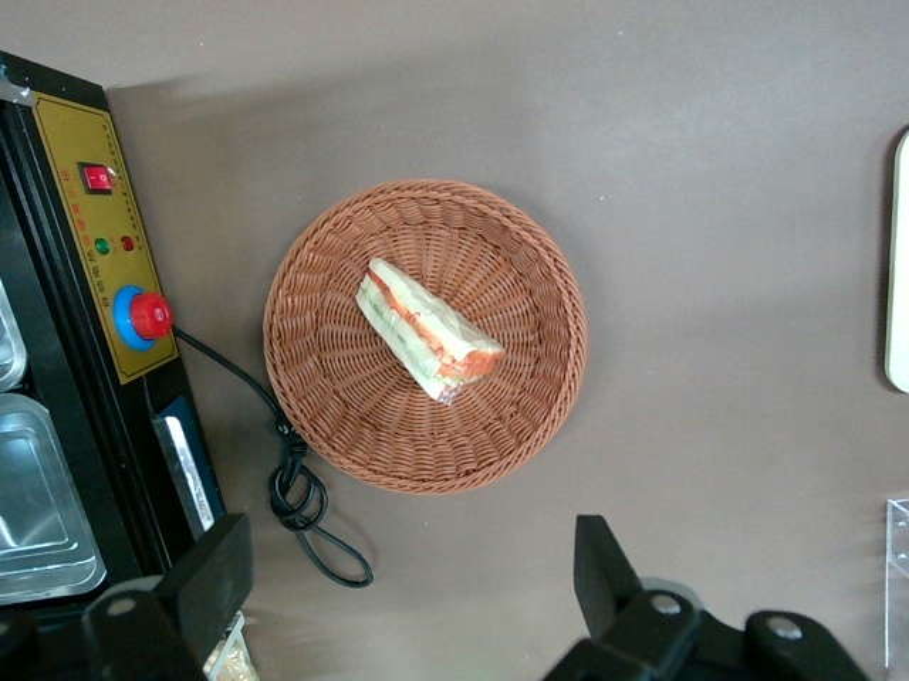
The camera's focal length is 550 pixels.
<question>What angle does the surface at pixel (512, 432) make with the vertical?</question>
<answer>32°</answer>
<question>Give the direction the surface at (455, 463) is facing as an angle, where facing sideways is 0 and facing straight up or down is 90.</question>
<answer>32°</answer>
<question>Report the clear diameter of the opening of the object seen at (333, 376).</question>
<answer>0.273 m</answer>
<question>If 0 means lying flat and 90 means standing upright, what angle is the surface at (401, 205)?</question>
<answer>58°</answer>
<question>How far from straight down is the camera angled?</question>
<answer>13°</answer>
